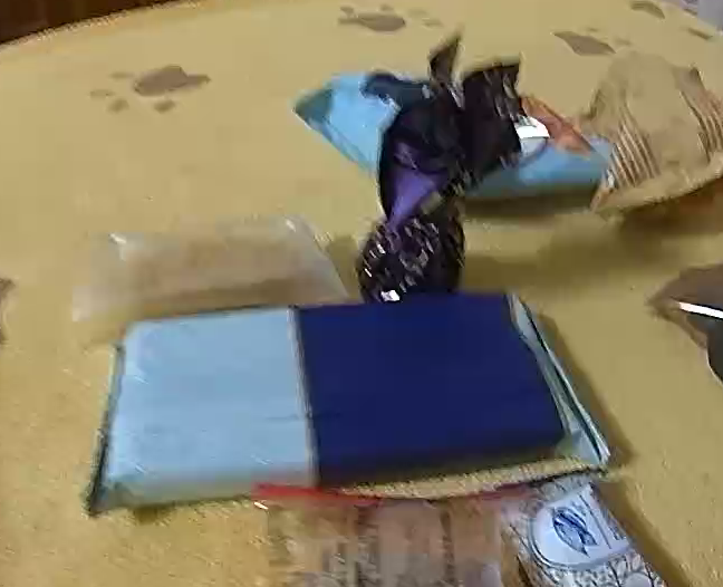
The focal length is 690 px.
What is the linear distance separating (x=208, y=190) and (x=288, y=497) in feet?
0.498

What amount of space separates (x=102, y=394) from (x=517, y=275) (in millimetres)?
135

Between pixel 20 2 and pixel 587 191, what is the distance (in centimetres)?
157.0

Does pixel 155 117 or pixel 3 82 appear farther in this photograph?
pixel 3 82

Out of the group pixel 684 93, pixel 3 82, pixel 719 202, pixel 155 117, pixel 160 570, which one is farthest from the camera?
pixel 3 82

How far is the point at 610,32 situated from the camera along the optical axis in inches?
17.19

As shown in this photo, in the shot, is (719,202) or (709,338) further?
(719,202)

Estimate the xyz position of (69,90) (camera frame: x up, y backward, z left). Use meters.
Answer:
(0.121, -0.355, 0.161)

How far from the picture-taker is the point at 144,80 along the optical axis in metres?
0.357

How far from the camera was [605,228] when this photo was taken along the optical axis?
0.247 m

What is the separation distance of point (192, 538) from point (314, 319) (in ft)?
0.213

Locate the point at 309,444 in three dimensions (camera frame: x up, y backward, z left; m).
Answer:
(-0.034, -0.152, 0.012)

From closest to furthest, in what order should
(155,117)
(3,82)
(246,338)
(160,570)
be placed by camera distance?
(160,570) → (246,338) → (155,117) → (3,82)

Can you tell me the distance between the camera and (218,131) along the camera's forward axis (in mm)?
304

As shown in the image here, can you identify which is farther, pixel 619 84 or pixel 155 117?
pixel 155 117

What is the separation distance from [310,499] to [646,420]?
0.097 metres

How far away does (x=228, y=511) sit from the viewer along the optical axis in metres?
0.153

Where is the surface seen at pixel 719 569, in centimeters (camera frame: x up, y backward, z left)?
(-6.2, -14.1, -8.9)

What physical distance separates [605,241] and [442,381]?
0.110 m

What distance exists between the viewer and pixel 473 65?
0.371 metres

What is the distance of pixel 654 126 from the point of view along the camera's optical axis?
0.225 metres

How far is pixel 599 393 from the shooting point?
184mm

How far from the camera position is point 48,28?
4.771 ft
